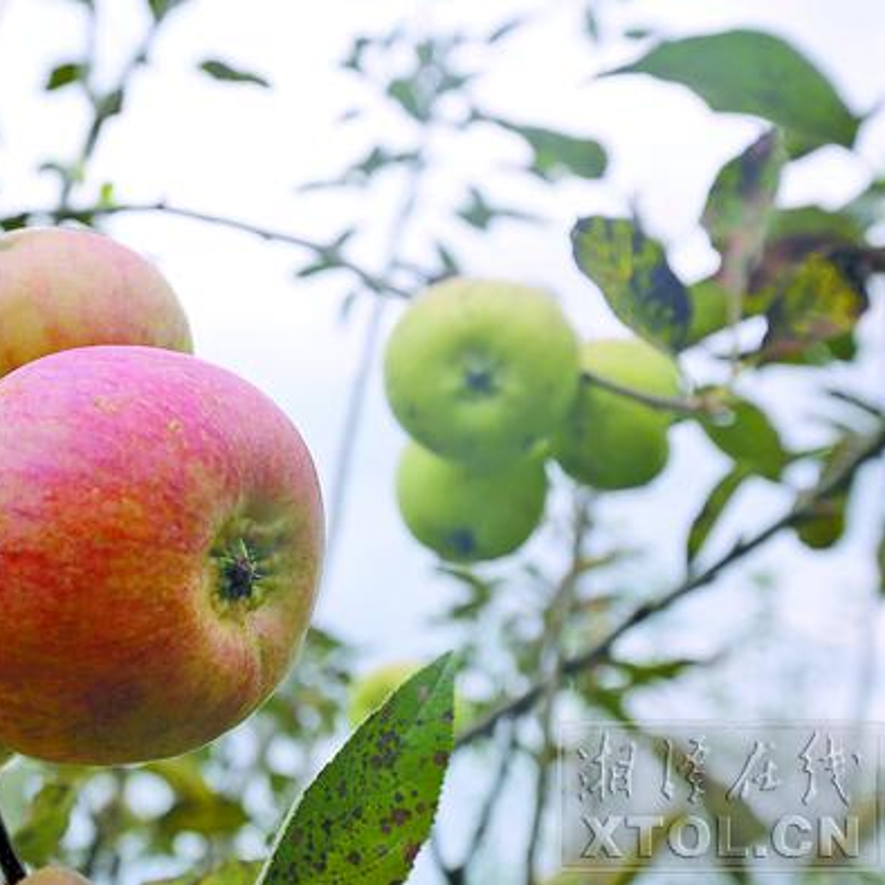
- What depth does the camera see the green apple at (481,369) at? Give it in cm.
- 72.9 centimetres
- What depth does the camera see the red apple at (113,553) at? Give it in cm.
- 42.6 centimetres
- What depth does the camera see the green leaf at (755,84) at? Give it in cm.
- 60.2 centimetres
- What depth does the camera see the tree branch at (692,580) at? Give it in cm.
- 70.4 centimetres
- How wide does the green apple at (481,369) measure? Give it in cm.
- 6.7 centimetres
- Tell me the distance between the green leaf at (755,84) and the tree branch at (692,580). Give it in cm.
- 17.9 centimetres
